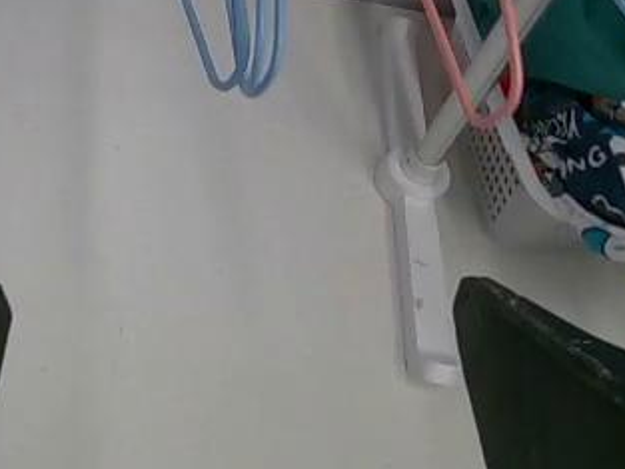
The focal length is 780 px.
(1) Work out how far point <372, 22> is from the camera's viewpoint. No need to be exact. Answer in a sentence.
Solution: The range from the camera to point <372, 22> is 78 cm.
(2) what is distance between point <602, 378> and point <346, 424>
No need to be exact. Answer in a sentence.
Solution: Taking depth into account, point <602, 378> and point <346, 424> are 46 cm apart.
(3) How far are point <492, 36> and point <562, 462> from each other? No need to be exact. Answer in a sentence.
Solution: The vector from point <492, 36> to point <562, 462> has a length of 47 cm.
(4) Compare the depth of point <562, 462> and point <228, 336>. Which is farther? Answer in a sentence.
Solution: Looking at point <562, 462> and point <228, 336>, the one further back is point <228, 336>.
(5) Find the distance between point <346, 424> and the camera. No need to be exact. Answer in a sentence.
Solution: Point <346, 424> is at a depth of 54 cm.
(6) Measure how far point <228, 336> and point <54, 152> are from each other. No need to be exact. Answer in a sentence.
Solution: Measured in 3D, the distance from point <228, 336> to point <54, 152> is 19 cm.
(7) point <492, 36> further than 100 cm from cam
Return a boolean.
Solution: False
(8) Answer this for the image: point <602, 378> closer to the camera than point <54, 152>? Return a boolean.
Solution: True
